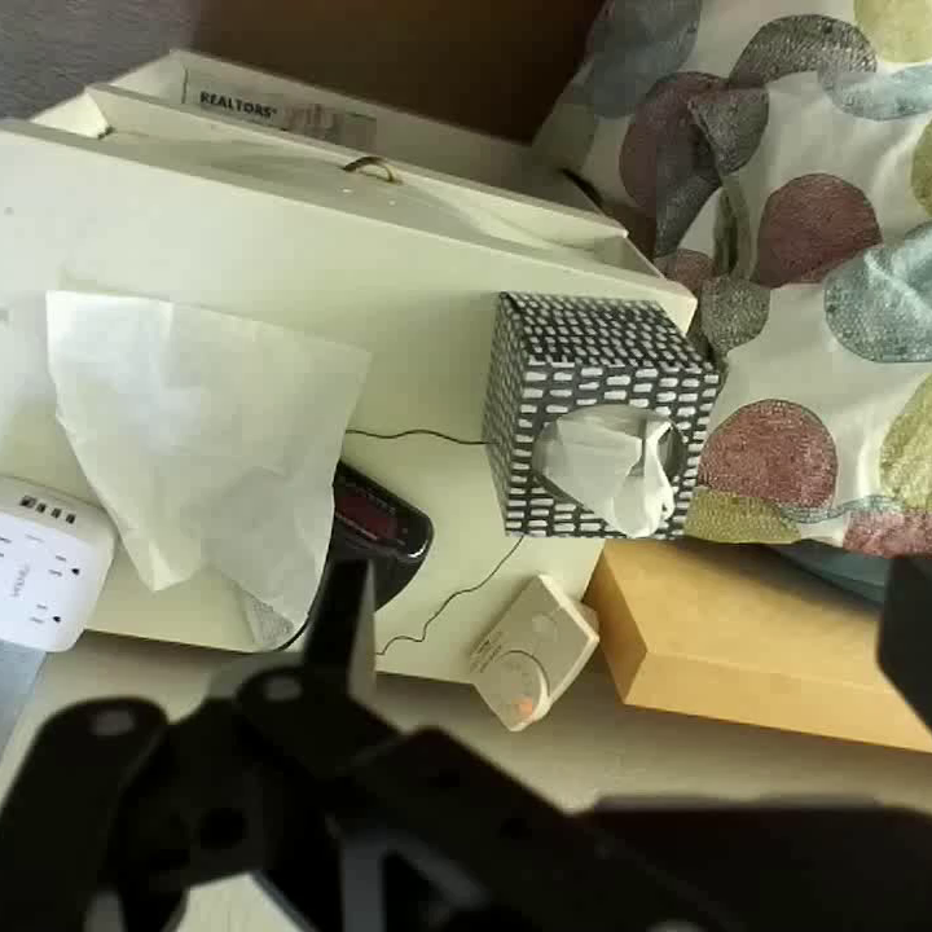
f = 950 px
Query: How wide should I open the fingers to get around the thin white paper napkin (cm)? Roughly is fine. Use a full sentence.
Result: The physical width of the thin white paper napkin comes out to 18 centimetres.
Query: what is distance of the white rectangular nightstand to the camera
Report lengths in cm. Roughly is fine. Use a full sentence.
Result: The white rectangular nightstand has a depth from the camera of 65 centimetres.
